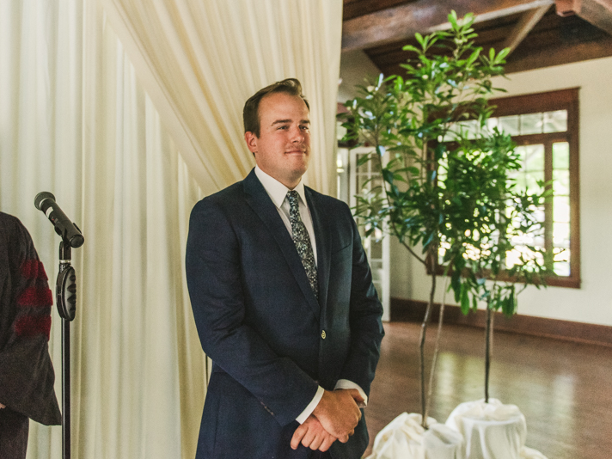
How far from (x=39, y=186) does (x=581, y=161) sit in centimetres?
561

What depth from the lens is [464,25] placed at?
2440 mm

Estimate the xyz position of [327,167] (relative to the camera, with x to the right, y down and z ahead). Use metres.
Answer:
(0.09, -0.28, 2.14)

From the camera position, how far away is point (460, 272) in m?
2.58

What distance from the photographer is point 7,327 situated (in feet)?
3.80

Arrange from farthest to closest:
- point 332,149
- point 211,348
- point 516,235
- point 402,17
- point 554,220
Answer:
1. point 554,220
2. point 402,17
3. point 516,235
4. point 332,149
5. point 211,348

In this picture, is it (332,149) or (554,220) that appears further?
(554,220)

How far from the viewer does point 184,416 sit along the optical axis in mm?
1719

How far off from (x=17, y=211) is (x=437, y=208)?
6.16ft

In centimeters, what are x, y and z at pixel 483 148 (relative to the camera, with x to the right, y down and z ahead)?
(94, -43, 258)

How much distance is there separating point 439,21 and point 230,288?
385 centimetres

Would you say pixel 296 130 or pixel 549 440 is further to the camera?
pixel 549 440

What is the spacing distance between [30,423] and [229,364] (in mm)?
674

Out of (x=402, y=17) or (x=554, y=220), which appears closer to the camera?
(x=402, y=17)

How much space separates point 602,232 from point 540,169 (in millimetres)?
973

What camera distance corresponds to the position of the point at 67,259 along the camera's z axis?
44.8 inches

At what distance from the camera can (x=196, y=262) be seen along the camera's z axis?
4.16 ft

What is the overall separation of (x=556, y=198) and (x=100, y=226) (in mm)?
5515

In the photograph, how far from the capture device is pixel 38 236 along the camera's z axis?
4.65 ft

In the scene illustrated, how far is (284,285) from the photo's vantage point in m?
1.31

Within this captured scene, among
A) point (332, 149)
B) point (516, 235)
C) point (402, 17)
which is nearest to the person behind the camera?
point (332, 149)

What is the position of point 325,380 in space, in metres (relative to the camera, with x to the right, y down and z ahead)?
(0.05, 0.43, 1.37)

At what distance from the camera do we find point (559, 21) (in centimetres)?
538
